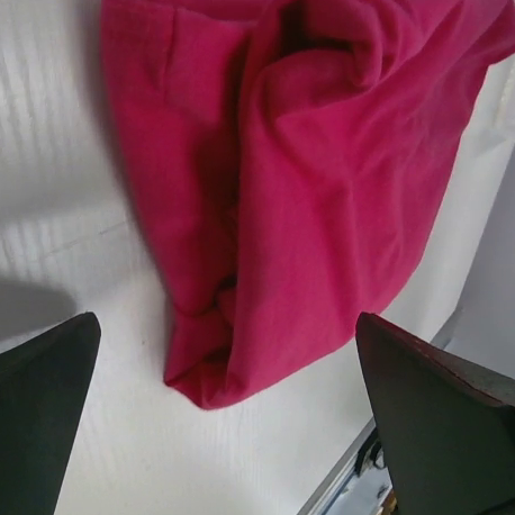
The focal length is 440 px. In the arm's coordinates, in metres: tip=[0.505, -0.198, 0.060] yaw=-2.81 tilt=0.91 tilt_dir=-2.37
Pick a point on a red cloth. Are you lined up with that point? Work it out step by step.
Red cloth: at (290, 124)
Where the gripper would land if lowered vertically: (139, 287)
Gap right in the image ~ 0.038 m
Gap up in the image ~ 0.060 m
Image right, in the arm's axes = (cos(yaw), sin(yaw)) = (cos(-2.81), sin(-2.81)) = (-0.946, -0.326)
Image up, in the arm's axes = (-sin(yaw), cos(yaw)) = (0.326, -0.946)
Move = gap right * image right + gap up * image up = 0.038 * (-0.946, -0.326) + 0.060 * (0.326, -0.946) = (-0.016, -0.069) m
Goal = tip + move = (0.505, -0.198) + (-0.016, -0.069) = (0.489, -0.267) m
Length of the move = sqrt((-0.016)**2 + (-0.069)**2) = 0.071 m
Lined up (within 0.02 m)? 0.071 >= 0.02, so no
